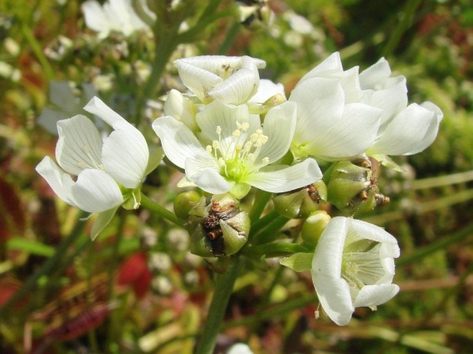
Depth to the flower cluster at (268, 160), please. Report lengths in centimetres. ~11.8 cm.
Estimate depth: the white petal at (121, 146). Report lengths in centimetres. ~10.9 cm.
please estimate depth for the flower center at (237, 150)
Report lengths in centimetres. ~11.9 cm.
